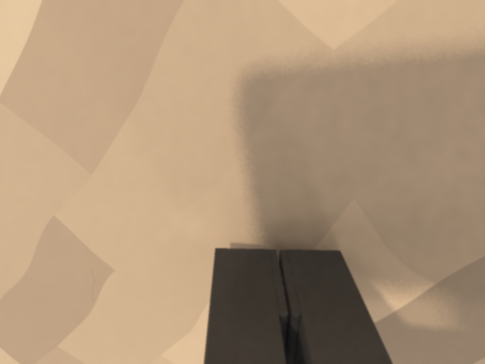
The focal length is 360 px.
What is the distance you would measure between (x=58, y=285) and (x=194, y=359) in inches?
1.89

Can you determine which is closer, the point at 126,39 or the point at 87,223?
the point at 126,39

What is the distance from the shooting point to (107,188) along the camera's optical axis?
0.291ft

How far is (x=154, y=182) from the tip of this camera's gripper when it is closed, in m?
0.04

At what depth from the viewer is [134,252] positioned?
0.317 feet

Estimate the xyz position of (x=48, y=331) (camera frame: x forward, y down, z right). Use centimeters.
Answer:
(12.7, 5.2, -6.8)

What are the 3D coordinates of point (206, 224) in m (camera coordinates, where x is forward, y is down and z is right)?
(0.086, 0.010, -0.008)

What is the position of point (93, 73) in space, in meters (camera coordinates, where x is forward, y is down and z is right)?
(0.075, -0.022, -0.031)

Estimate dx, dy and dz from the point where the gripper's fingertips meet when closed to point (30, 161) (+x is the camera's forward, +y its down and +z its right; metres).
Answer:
(0.010, -0.026, -0.061)

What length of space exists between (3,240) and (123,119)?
64 mm

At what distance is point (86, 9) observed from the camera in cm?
6.9

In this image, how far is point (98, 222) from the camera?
95mm

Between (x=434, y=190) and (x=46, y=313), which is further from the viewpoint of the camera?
(x=46, y=313)

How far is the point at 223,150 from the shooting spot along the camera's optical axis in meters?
0.07

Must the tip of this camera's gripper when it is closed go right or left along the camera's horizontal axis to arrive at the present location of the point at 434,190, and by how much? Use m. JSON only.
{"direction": "right", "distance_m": 0.028}

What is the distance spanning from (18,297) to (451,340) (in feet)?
0.42

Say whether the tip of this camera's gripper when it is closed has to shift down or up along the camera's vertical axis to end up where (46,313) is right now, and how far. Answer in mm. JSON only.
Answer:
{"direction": "down", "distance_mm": 23}

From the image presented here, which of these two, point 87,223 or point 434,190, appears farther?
point 87,223

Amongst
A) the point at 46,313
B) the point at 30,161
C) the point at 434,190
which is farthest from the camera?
the point at 46,313

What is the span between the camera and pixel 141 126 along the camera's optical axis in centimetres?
7.8

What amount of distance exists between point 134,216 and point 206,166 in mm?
26

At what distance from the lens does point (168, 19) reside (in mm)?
66

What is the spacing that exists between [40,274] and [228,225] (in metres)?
0.07

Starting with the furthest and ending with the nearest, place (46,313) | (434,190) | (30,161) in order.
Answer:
(46,313) > (30,161) > (434,190)

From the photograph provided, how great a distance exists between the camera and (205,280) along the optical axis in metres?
0.09

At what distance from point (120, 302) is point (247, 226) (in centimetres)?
5.2

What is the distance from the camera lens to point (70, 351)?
0.423 feet
